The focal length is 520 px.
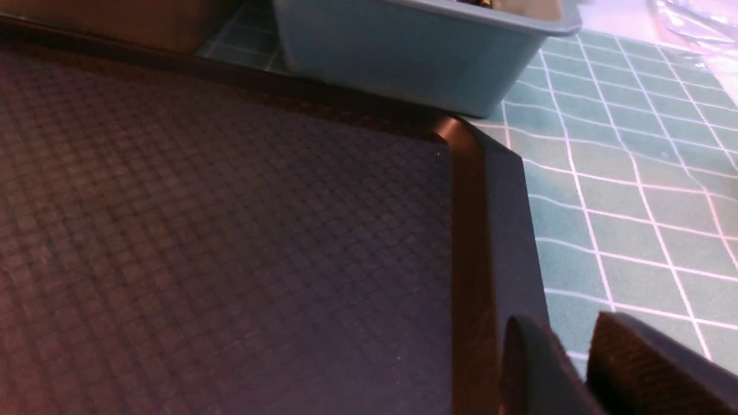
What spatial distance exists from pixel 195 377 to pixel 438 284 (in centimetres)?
12.9

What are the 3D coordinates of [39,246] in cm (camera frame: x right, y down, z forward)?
(-16.4, 1.4, 25.2)

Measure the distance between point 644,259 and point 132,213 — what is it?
302 mm

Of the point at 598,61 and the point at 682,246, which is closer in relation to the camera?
the point at 682,246

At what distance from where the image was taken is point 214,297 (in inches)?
9.85

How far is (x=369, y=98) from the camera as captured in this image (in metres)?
0.389

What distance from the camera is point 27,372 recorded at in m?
0.209

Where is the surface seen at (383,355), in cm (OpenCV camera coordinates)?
(0.2, 6.5, 24.4)

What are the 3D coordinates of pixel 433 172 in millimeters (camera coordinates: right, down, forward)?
(36, -30, 353)

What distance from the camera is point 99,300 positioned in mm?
238

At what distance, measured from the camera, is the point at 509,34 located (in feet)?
1.144

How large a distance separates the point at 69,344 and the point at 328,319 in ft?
0.362

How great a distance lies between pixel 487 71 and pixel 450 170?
82 millimetres

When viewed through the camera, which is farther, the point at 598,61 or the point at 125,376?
the point at 598,61

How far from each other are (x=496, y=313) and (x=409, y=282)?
0.189 ft

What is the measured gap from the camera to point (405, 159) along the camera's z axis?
35.7cm

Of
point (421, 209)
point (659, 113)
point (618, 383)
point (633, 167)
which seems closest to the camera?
point (618, 383)

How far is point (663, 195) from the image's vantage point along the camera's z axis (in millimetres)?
385

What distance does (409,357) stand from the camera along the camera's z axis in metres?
0.246

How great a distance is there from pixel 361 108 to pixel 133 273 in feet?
0.665

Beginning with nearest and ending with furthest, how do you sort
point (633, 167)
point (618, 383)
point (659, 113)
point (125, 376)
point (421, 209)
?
point (618, 383)
point (125, 376)
point (421, 209)
point (633, 167)
point (659, 113)

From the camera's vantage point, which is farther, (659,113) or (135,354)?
(659,113)

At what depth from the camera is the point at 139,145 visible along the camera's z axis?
1.041ft
